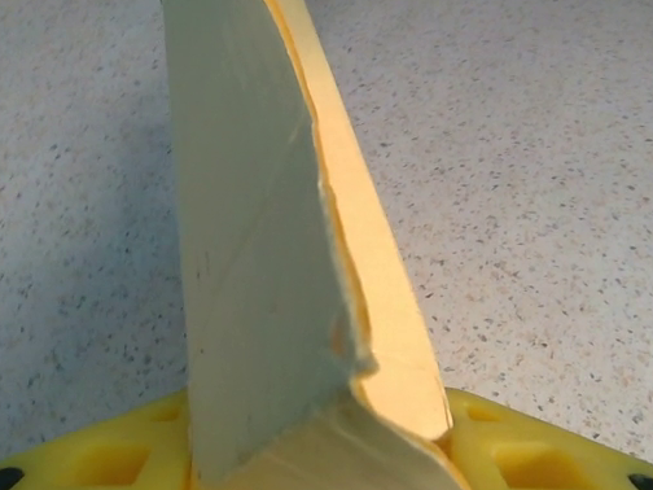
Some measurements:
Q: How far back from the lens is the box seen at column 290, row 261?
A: 6.0 cm
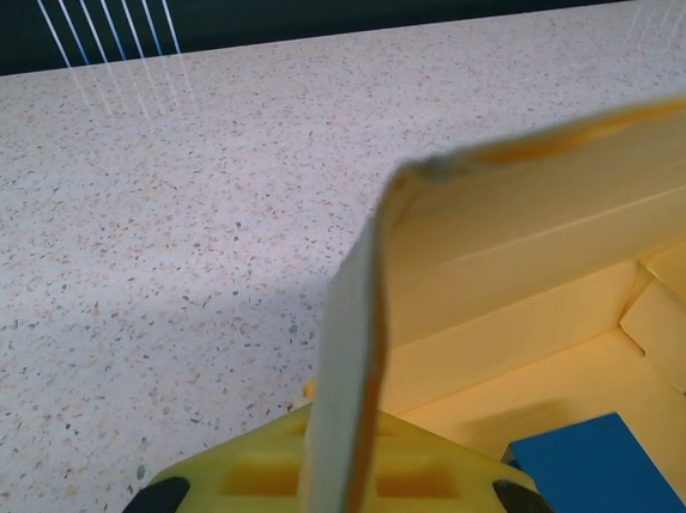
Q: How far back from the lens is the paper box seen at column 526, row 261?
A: 12.8 cm
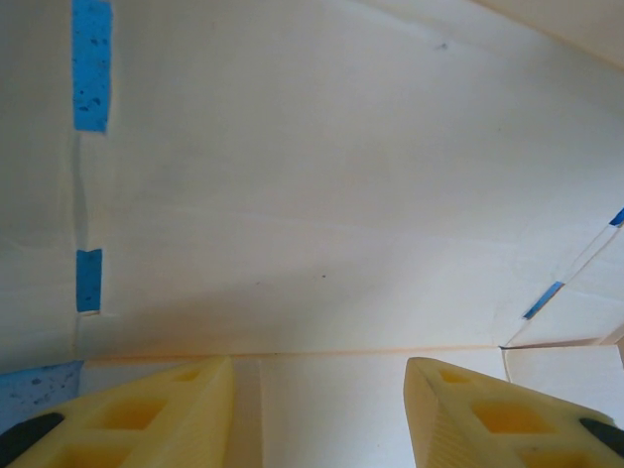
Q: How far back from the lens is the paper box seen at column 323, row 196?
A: 8.2 cm
